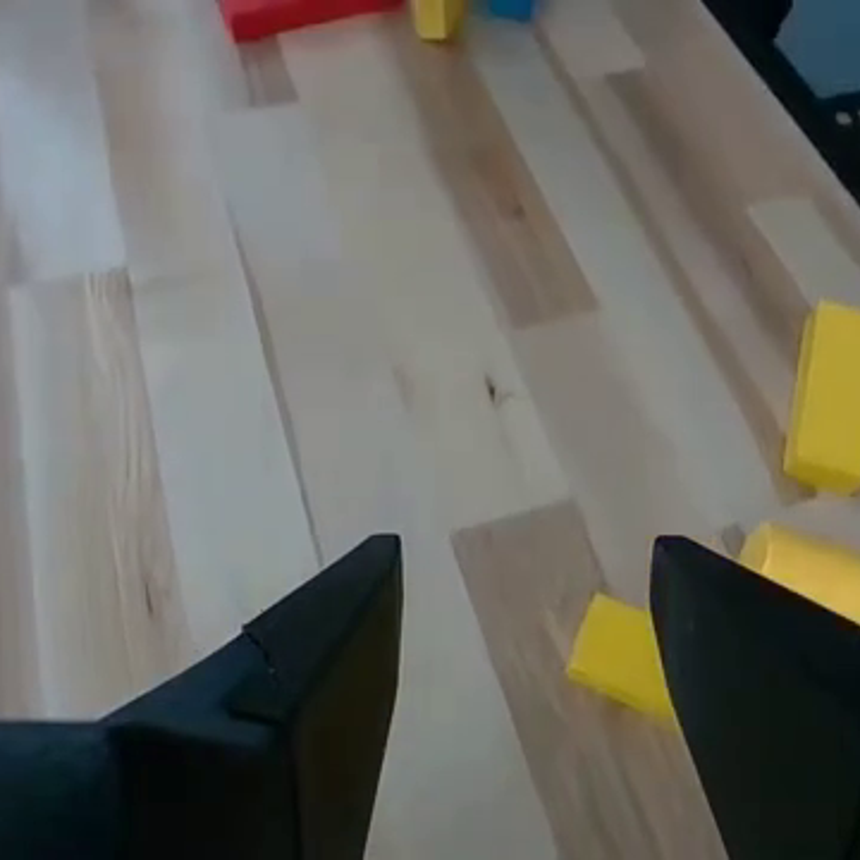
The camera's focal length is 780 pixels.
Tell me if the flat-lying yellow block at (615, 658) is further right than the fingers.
yes
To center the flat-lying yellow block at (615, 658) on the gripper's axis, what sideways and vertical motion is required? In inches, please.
1.4in to the right / 3.3in down
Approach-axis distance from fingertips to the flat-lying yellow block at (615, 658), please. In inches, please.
3.8in
